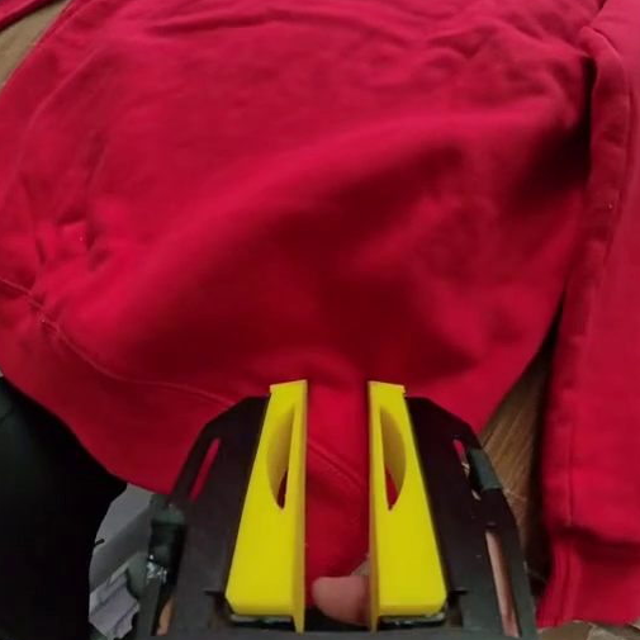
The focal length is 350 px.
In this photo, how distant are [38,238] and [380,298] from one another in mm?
259

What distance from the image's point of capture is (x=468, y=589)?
0.163 feet

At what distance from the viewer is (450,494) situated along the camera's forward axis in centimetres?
7.2

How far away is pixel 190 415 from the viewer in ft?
0.529

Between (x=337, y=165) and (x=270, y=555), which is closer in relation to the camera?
(x=270, y=555)

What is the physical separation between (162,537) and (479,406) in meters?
0.145

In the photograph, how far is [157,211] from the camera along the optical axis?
0.677 ft

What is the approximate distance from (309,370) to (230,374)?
3.8 cm

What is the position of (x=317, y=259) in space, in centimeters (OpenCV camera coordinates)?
(-0.1, -2.6, 15.1)

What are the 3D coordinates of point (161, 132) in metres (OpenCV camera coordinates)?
(-0.108, -0.134, 0.219)

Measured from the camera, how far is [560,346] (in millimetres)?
149

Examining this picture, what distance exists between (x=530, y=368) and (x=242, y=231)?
15.4 cm

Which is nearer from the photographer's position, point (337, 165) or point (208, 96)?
point (337, 165)

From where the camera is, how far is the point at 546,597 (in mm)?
117

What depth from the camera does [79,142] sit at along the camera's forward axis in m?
0.231

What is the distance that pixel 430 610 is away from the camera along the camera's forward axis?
0.158ft

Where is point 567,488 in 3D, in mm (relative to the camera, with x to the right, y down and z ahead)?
(118, 74, 127)

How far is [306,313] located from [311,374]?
0.092 feet

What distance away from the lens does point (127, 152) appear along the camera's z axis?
0.717 ft

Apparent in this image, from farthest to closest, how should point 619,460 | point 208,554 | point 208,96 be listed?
point 208,96
point 619,460
point 208,554

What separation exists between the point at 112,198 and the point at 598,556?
35.9 cm

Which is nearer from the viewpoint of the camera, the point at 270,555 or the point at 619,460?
the point at 270,555

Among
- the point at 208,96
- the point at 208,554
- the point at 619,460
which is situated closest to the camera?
the point at 208,554
